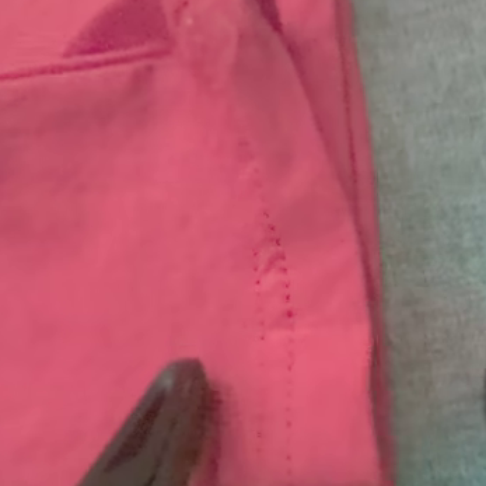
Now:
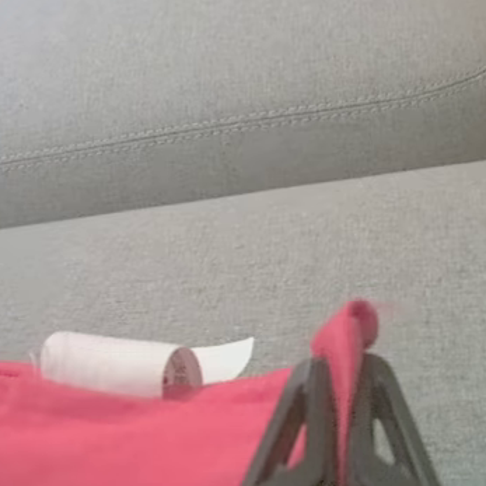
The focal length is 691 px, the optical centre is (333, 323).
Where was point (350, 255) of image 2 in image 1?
out of view
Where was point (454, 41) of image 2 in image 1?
out of view
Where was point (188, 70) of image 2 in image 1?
out of view
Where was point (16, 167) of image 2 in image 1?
out of view
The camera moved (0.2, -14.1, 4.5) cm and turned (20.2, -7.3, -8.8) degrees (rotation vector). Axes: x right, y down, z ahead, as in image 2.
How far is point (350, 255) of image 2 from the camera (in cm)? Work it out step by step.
Same point in image 1: out of view, so can't triangulate
Depth: about 26.7 cm
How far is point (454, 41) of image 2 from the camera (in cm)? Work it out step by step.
Same point in image 1: out of view, so can't triangulate
Depth: about 47.8 cm
